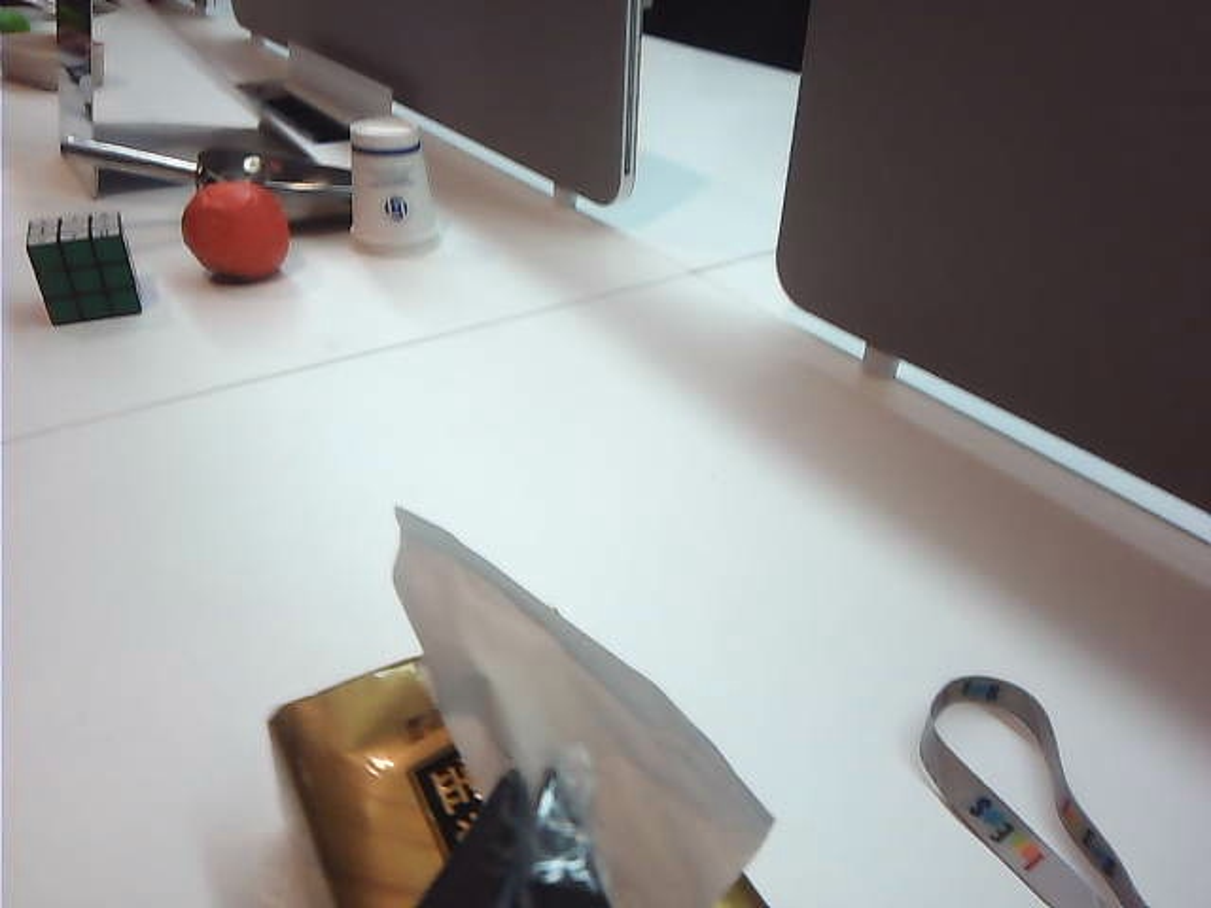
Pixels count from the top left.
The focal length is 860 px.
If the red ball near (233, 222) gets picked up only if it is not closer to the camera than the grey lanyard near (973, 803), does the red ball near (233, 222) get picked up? yes
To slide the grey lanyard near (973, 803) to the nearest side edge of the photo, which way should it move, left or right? right
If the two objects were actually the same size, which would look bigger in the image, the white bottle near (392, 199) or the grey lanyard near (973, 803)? the grey lanyard
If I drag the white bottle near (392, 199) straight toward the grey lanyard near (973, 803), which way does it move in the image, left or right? right
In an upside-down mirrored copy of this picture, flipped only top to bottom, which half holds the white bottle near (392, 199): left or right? left
